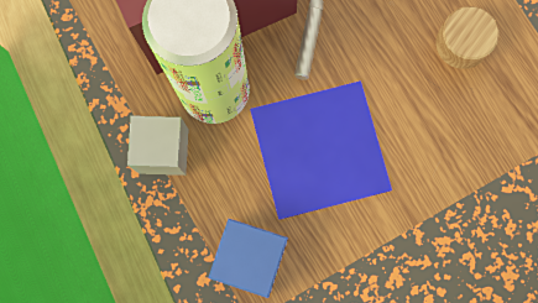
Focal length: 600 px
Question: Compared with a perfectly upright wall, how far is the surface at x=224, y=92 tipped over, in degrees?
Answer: approximately 0 deg

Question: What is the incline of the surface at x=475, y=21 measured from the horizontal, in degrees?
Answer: approximately 0 deg

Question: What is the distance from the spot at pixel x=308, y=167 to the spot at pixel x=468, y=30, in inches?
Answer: approximately 6 inches

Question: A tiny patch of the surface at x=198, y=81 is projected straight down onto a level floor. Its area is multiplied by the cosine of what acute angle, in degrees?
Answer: approximately 90 deg

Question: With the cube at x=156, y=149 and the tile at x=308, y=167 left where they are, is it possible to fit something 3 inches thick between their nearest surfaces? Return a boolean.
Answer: false

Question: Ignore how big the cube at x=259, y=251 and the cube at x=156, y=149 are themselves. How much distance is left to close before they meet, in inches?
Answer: approximately 2 inches

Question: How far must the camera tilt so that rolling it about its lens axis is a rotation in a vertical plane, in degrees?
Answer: approximately 78 deg

